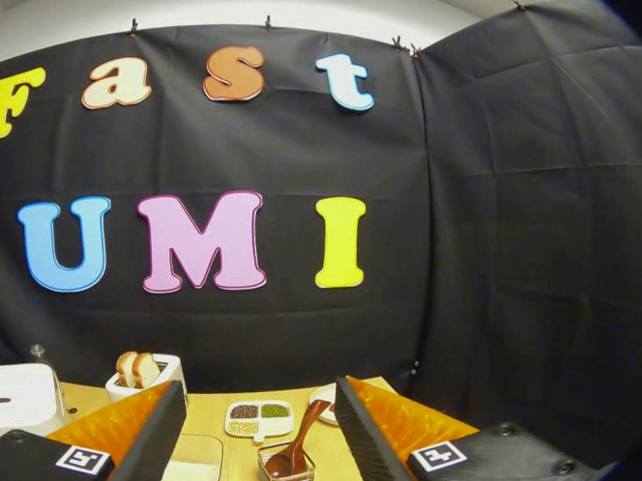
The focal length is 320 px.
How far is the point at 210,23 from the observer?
0.863 m

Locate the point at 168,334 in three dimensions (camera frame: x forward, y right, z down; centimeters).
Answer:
(77.0, -42.3, 30.9)

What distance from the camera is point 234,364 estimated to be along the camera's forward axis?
83.1cm

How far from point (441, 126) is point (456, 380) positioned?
1035 mm

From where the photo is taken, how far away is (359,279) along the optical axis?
0.978 meters

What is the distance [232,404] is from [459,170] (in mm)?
1085

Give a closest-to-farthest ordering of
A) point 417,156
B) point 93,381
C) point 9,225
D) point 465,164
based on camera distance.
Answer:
point 9,225 → point 93,381 → point 465,164 → point 417,156

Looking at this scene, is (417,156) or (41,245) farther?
(417,156)

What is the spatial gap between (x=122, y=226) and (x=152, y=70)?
589 mm

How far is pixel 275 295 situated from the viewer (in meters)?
0.881

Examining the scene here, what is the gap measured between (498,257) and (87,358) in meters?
1.305

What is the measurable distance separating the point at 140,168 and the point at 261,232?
0.412 m

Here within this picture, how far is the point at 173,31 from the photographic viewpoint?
771mm

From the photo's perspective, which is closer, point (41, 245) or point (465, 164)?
point (41, 245)

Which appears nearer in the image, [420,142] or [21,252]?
[21,252]

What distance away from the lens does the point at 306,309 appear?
0.913 m

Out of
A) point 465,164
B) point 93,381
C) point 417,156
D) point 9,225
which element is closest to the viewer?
point 9,225

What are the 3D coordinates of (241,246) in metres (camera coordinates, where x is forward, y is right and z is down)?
(0.850, -0.222, 0.020)

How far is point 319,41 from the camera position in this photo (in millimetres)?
1004

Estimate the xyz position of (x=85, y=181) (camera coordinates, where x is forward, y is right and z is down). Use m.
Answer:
(0.683, -0.659, -0.202)

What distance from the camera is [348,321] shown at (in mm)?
961

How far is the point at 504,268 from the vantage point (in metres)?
0.833

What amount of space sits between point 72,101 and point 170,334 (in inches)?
35.25
